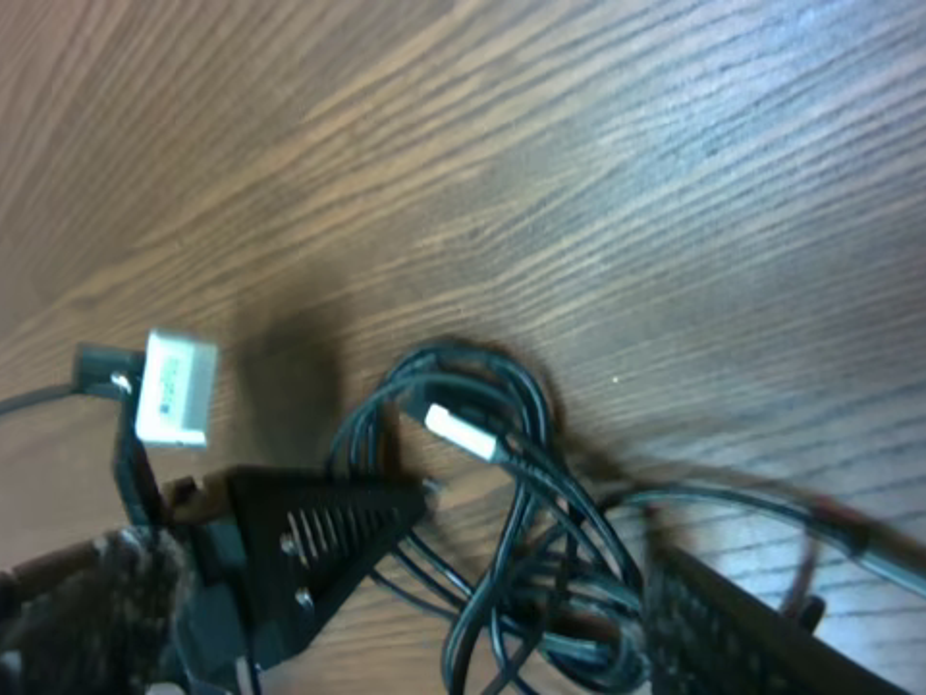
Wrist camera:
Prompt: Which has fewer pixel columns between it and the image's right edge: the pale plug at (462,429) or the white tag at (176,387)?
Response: The pale plug.

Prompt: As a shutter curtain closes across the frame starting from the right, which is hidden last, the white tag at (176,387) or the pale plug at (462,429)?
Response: The white tag.

